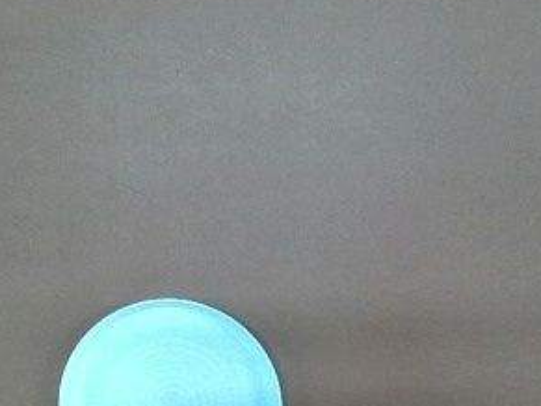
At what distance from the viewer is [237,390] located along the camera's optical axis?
1.942ft

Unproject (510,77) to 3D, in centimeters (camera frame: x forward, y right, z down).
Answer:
(59.3, 19.2, -9.9)

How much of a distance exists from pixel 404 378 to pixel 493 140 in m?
0.21

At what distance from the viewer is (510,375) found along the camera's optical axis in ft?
1.95

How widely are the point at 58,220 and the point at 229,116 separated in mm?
165

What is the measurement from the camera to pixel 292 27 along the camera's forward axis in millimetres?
595

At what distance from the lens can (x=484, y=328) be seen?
59.5cm

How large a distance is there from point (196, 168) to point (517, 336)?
0.990ft

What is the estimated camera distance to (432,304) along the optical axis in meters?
0.59

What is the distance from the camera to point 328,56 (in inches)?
23.40

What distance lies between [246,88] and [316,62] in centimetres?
6.0

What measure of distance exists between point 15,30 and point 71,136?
0.09 meters

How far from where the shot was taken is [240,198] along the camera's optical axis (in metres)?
0.60

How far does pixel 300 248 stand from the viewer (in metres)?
0.60

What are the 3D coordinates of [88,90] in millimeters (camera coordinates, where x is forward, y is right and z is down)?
(597, -147, -89)

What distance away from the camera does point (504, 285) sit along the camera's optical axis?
59.4 cm

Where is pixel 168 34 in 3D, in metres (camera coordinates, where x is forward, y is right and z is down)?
(0.596, -0.081, -0.132)

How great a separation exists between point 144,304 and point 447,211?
26.0 cm
